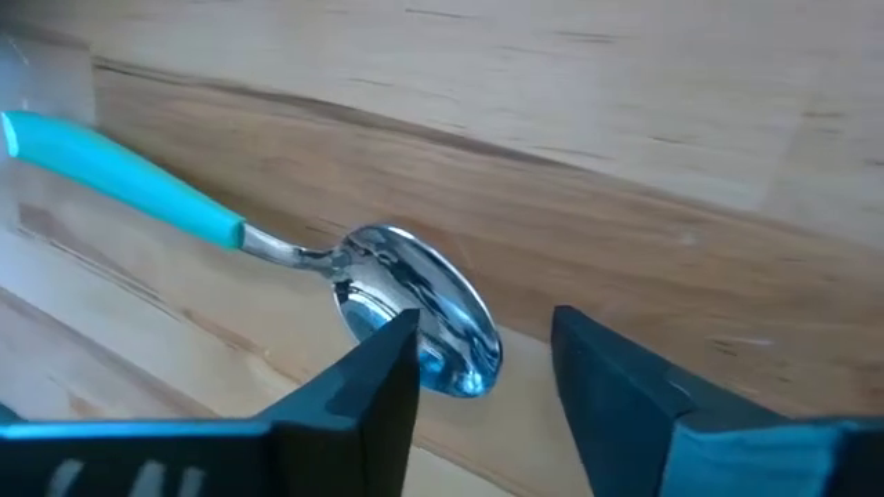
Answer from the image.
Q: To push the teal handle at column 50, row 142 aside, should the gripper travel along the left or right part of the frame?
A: Left.
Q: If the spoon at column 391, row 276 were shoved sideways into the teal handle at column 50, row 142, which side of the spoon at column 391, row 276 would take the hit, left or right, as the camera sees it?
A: Left.
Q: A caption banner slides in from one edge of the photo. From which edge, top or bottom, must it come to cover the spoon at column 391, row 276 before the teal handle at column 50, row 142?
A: Bottom.
